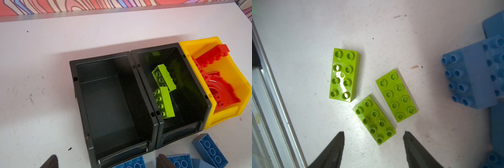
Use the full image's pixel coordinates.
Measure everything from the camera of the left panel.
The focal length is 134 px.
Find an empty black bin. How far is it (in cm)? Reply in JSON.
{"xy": [101, 59], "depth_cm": 25.0}
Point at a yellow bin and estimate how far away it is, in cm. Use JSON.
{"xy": [244, 93], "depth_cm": 29.7}
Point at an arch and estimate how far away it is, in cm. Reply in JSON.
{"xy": [221, 93], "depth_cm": 30.9}
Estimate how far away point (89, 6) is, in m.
0.418
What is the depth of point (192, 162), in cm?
27.2
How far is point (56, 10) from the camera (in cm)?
39.7
